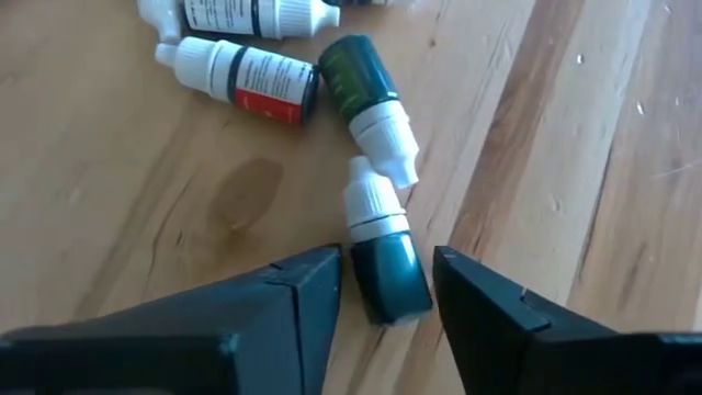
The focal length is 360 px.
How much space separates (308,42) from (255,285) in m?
0.091

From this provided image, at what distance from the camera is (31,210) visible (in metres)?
0.106

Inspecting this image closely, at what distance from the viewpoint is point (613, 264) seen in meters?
0.122

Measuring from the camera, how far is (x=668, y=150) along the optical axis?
13.3 cm

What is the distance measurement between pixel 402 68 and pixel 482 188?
51mm

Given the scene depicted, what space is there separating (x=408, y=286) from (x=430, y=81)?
0.074 metres

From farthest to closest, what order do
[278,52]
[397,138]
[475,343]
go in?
[278,52] > [397,138] > [475,343]

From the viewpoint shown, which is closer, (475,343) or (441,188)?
(475,343)

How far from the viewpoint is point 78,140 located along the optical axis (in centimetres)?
11.1

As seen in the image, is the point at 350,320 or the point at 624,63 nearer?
the point at 350,320

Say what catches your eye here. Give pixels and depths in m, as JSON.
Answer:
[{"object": "dark green bottle", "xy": [386, 258], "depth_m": 0.095}]

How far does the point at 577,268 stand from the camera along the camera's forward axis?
0.120 m

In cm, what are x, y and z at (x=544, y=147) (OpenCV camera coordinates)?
(6.7, -1.8, 12.7)

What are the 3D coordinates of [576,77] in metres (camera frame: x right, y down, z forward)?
(0.083, -0.046, 0.134)

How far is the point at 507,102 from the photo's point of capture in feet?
0.425

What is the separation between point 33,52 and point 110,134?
0.038 meters

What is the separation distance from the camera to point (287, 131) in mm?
119

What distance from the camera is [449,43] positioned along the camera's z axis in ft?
0.432
